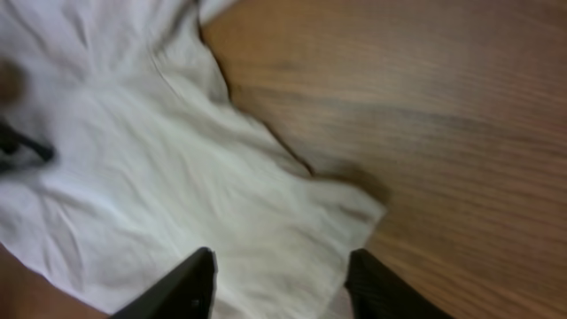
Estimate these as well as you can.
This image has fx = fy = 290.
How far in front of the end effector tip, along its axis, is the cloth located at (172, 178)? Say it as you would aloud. Twenty-one centimetres.
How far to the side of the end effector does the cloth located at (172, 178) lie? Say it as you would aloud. Left: twelve centimetres.
